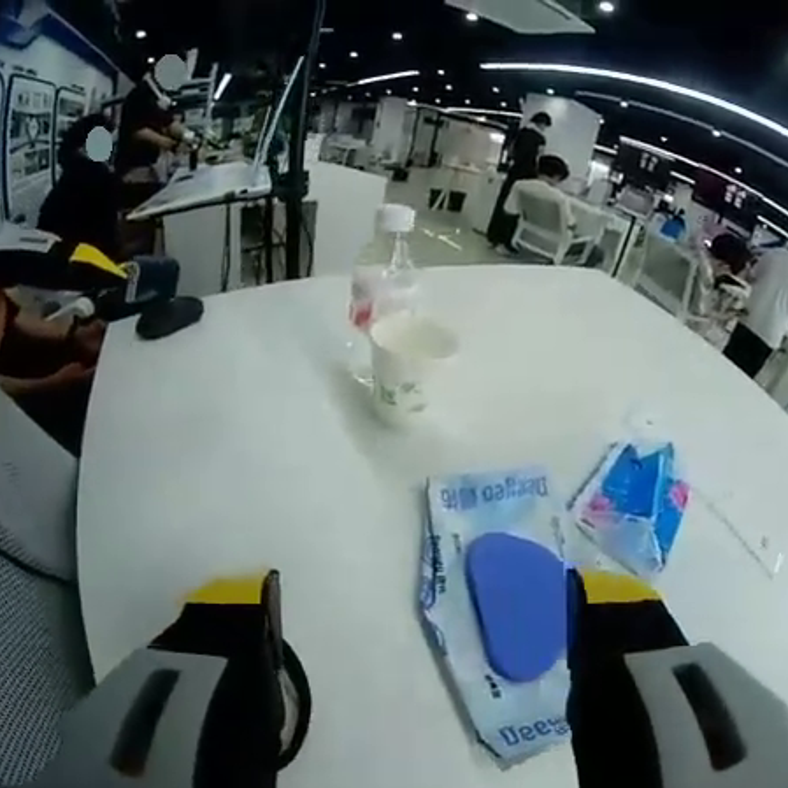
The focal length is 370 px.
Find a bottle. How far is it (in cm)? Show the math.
Pixel: (383, 288)
Edges: (352, 290), (415, 297)
Size in the image = sqrt((415 - 352)^2 + (297 - 290)^2) = 63 px
Actual size ≈ 5.7 cm
Depth = focal length * actual size / size in the image = 370 * 5.7 / 63 = 33.5 cm
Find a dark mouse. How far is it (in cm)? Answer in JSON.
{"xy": [176, 315], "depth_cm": 39.6}
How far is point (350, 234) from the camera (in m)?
1.892
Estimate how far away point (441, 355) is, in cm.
30.4
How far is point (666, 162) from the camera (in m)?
2.153
